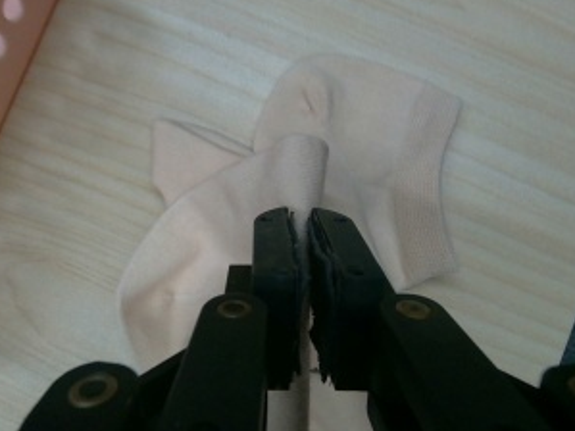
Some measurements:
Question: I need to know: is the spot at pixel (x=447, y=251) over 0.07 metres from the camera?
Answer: yep

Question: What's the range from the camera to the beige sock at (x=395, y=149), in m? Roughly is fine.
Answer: 0.17 metres

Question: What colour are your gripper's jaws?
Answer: Black

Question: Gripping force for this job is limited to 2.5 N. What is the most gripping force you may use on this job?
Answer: I may use at most 2.5 N of gripping force.

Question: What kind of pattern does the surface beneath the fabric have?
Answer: It has a light, streaky wood-grain pattern.

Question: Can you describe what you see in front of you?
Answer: Two pale, pinkish-beige socks lie on a light wood-grain surface. My black gripper jaws are closed around a fold of one of them. Part of a pinkish-orange object with holes shows in the upper left corner.

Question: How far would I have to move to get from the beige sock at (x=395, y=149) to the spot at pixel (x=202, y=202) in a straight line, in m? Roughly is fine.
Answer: 0.08 metres

